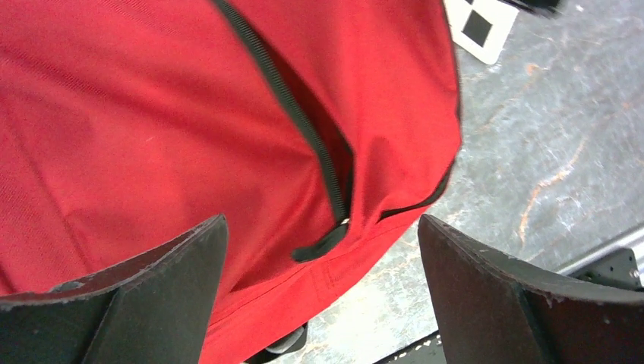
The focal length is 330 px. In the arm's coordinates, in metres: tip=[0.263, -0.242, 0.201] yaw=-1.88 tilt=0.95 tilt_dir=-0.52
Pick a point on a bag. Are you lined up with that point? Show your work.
Bag: at (260, 111)
Spot straight below the gripper: (293, 215)
Offset right in the image ≈ -0.023 m
Offset up in the image ≈ 0.067 m
Image right, in the arm's axes = (cos(yaw), sin(yaw)) = (cos(-1.88), sin(-1.88)) = (-0.304, -0.953)
Image up, in the arm's axes = (-sin(yaw), cos(yaw)) = (0.953, -0.304)
Move = offset right · image right + offset up · image up = -0.023 · (-0.304, -0.953) + 0.067 · (0.953, -0.304) = (0.071, 0.002) m
Target = tip + move = (0.263, -0.242) + (0.071, 0.002) = (0.334, -0.240) m
Distance to move = √(0.071² + 0.002²) = 0.071 m
Lined up (within 0.02 m)? 0.071 ≥ 0.02, so no
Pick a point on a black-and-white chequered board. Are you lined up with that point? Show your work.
Black-and-white chequered board: at (481, 18)
Spot straight below the gripper: (293, 215)
Offset right in the image ≈ 0.252 m
Offset up in the image ≈ 0.229 m
Image right, in the arm's axes = (cos(yaw), sin(yaw)) = (cos(-1.88), sin(-1.88)) = (-0.304, -0.953)
Image up, in the arm's axes = (-sin(yaw), cos(yaw)) = (0.953, -0.304)
Move = offset right · image right + offset up · image up = 0.252 · (-0.304, -0.953) + 0.229 · (0.953, -0.304) = (0.142, -0.310) m
Target = tip + move = (0.263, -0.242) + (0.142, -0.310) = (0.405, -0.552) m
Distance to move = √(0.142² + (-0.310)²) = 0.341 m
Lined up (within 0.02 m)? 0.341 ≥ 0.02, so no
